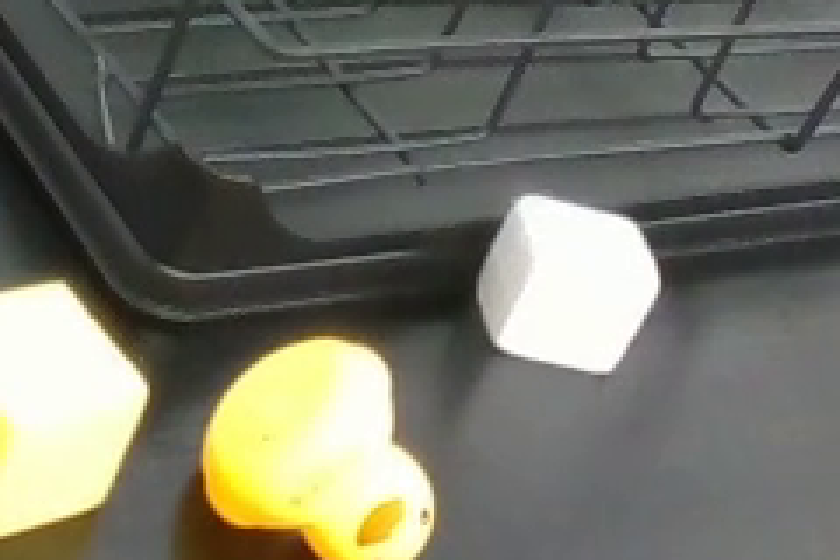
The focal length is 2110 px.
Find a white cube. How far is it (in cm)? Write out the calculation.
Location: (565, 285)
Endpoints: (484, 263), (653, 307)
Apparent size = sqrt((653 - 484)^2 + (307 - 263)^2) = 175 px
Physical size ≈ 4.5 cm
Distance from the camera = focal length * physical size / apparent size = 2110 * 4.5 / 175 = 54.3 cm
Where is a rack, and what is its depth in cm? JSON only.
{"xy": [775, 29], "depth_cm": 69.6}
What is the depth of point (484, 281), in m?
0.568
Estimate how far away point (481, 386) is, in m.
0.540
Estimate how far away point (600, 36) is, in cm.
67.2
